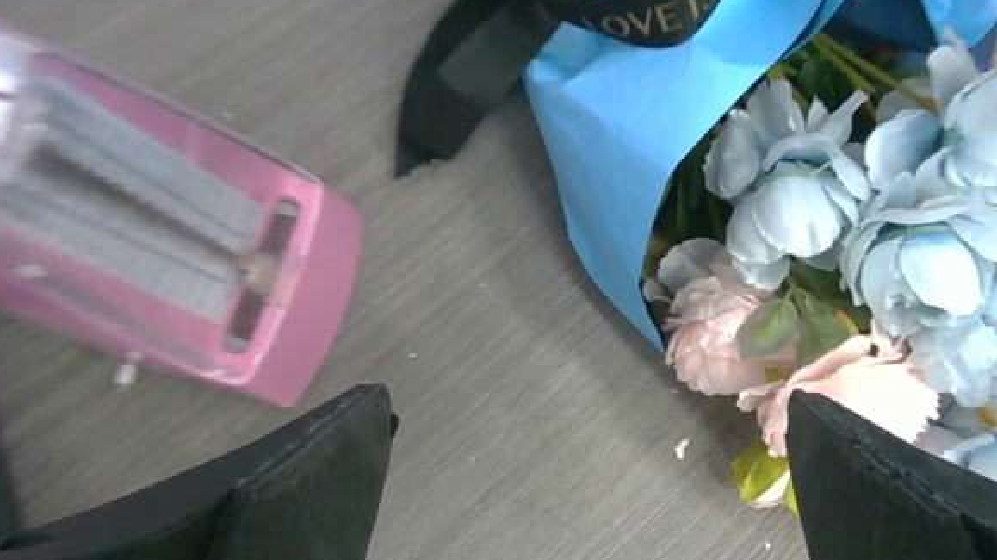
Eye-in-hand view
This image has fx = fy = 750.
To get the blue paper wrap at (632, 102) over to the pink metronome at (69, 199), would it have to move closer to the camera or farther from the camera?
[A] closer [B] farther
[A] closer
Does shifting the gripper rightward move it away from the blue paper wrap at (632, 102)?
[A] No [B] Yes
[A] No
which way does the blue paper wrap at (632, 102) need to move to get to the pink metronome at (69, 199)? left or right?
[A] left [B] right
[A] left
